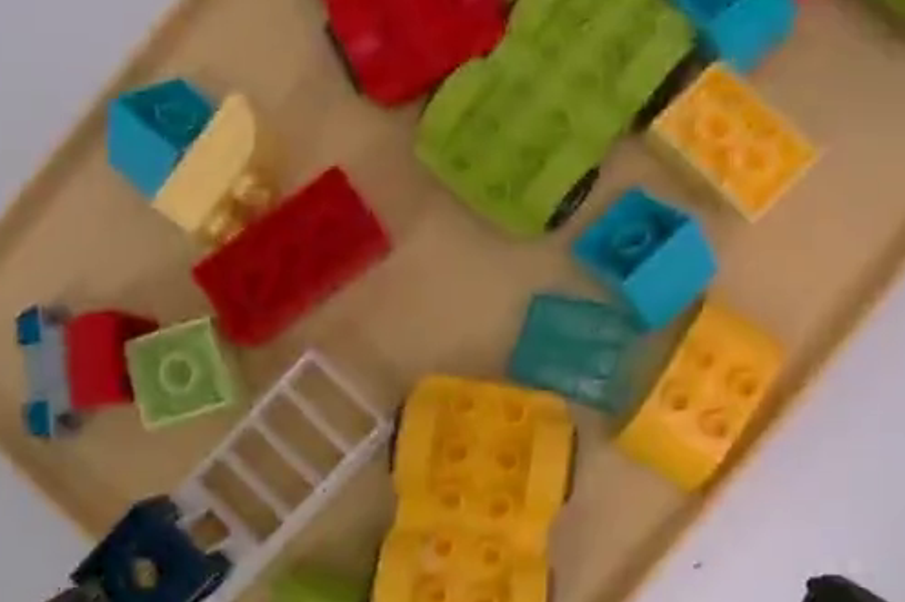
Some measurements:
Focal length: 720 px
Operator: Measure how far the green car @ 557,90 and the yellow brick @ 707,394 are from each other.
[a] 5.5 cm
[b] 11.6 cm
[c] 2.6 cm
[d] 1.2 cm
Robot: b
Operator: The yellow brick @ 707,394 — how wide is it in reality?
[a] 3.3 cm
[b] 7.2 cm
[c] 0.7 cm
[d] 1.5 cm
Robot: a
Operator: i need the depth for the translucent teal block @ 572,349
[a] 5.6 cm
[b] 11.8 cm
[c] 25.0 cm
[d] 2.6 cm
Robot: c
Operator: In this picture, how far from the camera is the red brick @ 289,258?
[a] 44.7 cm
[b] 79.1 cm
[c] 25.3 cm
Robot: c
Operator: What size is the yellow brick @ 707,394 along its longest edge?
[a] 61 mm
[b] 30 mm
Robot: a
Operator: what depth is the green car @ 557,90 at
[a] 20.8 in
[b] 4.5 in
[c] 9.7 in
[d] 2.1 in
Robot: c
